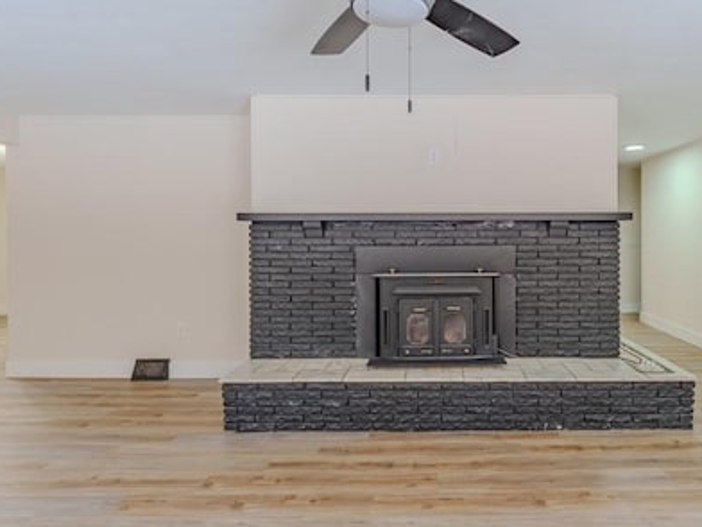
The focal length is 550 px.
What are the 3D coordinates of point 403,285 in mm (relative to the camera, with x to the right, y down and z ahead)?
(380, 151, 3797)

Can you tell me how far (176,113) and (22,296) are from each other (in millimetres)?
2035

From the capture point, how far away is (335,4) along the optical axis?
2.37 meters

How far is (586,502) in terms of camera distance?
2351mm

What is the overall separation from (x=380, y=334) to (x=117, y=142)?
2838 millimetres

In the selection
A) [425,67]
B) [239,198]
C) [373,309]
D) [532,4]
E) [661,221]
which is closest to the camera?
[532,4]

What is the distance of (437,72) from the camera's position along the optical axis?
3.31m

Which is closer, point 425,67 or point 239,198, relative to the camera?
point 425,67

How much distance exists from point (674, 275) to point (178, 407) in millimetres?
5358

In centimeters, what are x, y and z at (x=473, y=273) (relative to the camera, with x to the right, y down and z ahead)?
(88, 7, 379)

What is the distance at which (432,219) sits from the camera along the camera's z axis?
3.81 metres

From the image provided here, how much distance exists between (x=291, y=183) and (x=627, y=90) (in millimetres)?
2487

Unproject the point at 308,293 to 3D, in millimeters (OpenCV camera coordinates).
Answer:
(-280, 204, 4025)

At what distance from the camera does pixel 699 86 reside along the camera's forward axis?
3280mm

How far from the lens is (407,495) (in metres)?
2.54

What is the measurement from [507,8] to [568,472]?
2.24m

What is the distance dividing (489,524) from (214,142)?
3.71 metres

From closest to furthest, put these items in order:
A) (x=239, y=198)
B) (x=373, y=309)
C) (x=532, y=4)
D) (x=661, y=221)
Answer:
1. (x=532, y=4)
2. (x=373, y=309)
3. (x=239, y=198)
4. (x=661, y=221)

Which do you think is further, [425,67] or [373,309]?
[373,309]

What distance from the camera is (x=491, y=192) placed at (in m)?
3.90

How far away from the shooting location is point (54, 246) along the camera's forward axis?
5.06m

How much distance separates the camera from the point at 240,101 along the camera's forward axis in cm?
422

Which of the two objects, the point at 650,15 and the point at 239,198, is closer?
the point at 650,15
